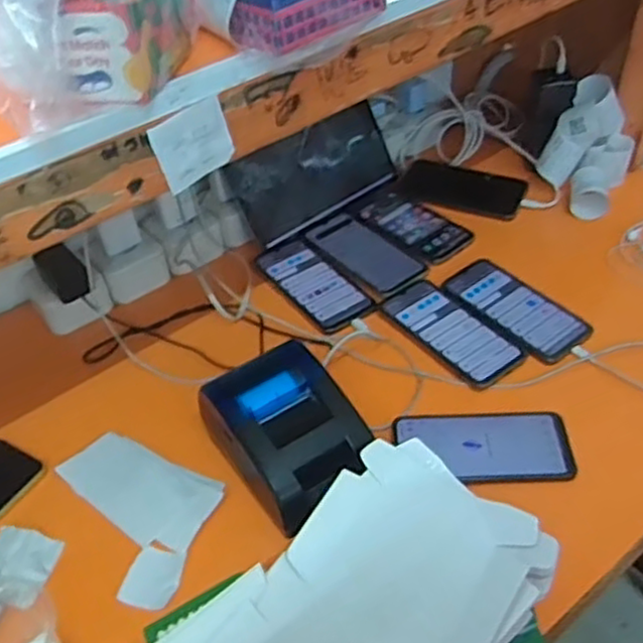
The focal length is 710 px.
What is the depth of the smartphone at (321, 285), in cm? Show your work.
Edges: (269, 249), (349, 323)
Physical size parallel to the image plane: about 13.5 cm
Apparent size = sqrt((349 - 269)^2 + (323 - 249)^2) = 109 px
Distance = focal length * physical size / apparent size = 710 * 13.5 / 109 = 87.9 cm
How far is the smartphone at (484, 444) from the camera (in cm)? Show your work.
Edges: (393, 442), (568, 437)
Physical size parallel to the image plane: about 17.3 cm
Apparent size = sqrt((568 - 393)^2 + (442 - 437)^2) = 175 px
Distance = focal length * physical size / apparent size = 710 * 17.3 / 175 = 70.2 cm
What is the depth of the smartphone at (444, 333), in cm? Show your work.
Edges: (398, 293), (506, 374)
Physical size parallel to the image plane: about 15.4 cm
Apparent size = sqrt((506 - 398)^2 + (374 - 293)^2) = 135 px
Distance = focal length * physical size / apparent size = 710 * 15.4 / 135 = 81.0 cm
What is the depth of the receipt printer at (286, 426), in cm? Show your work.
Edges: (205, 383), (307, 519)
Physical size parallel to the image plane: about 15.8 cm
Apparent size = sqrt((307 - 205)^2 + (519 - 383)^2) = 170 px
Distance = focal length * physical size / apparent size = 710 * 15.8 / 170 = 66.0 cm
